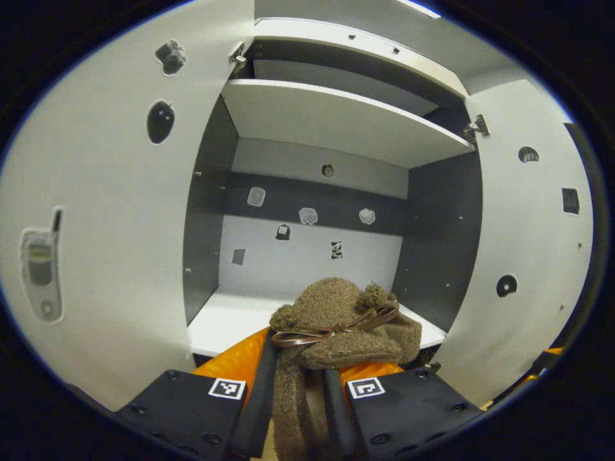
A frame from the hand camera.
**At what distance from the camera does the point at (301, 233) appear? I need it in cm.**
About 50.3 cm.

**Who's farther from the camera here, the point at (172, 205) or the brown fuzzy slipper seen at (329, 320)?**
The point at (172, 205) lies farther out.

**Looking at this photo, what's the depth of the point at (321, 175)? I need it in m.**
Roughly 0.497 m from the viewpoint.

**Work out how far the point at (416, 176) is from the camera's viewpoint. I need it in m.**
0.509 m from the camera.

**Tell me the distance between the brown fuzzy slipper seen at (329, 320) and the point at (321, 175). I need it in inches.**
Best guess: 17.4 in.

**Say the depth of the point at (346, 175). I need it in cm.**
Depth: 50.8 cm.

